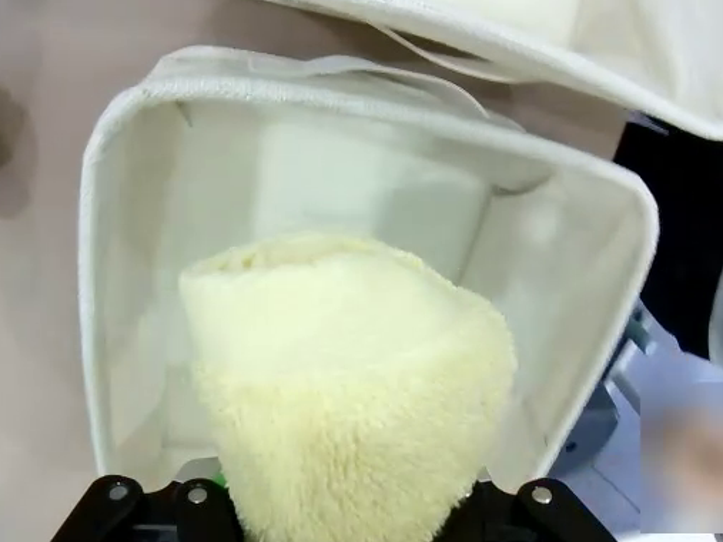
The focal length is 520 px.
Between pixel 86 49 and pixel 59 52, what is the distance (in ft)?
0.050

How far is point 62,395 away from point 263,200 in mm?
195

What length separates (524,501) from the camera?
10.0 centimetres

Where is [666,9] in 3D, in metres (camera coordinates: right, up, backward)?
(0.141, 0.122, -0.188)

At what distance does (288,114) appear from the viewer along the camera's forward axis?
0.258m

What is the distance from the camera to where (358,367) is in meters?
0.087

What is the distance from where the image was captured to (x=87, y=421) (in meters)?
0.318

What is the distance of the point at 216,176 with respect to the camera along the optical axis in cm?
26.3

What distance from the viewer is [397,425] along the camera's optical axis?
3.46 inches

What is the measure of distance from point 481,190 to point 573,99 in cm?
8.5

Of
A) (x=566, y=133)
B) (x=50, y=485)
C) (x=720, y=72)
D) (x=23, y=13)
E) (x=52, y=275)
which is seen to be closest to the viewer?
(x=720, y=72)

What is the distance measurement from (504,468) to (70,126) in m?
0.313

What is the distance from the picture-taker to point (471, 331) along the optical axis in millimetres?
96

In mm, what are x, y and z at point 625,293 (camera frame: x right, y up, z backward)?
(119, -9, -214)

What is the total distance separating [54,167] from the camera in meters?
0.241

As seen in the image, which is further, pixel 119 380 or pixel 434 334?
pixel 119 380

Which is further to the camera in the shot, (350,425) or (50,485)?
(50,485)

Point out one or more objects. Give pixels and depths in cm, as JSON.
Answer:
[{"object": "yellow towel", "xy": [344, 450], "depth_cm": 8.7}]
